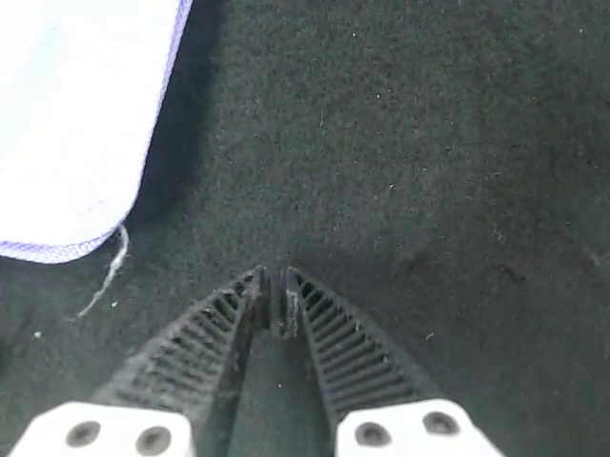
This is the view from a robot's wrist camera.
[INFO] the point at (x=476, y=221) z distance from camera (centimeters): 15
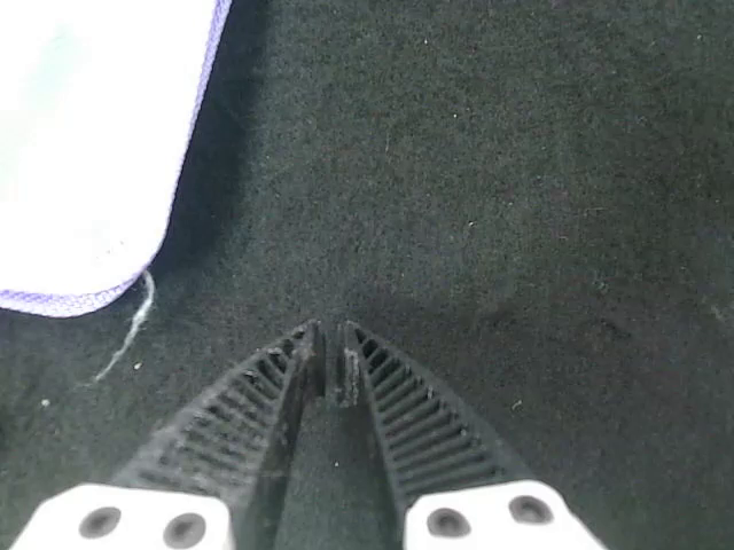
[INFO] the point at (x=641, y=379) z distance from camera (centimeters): 15
